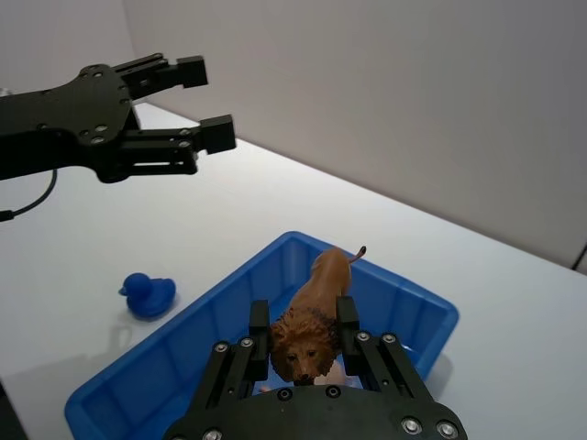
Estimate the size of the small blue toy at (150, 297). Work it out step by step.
Real size: about 5.3 cm
Opposite edges: (119, 291), (172, 302)
Size in pixels = sqrt((172 - 119)^2 + (302 - 291)^2) = 54 px
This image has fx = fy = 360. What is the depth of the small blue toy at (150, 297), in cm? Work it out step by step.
Depth = focal length * real size / size in pixels = 360 * 5.3 / 54 = 35.3 cm
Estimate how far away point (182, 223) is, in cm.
51.4
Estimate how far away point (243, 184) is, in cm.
59.4
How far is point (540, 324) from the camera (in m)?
0.365
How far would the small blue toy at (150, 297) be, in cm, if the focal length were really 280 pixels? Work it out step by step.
Depth = focal length * real size / size in pixels = 280 * 5.3 / 54 = 27.5 cm
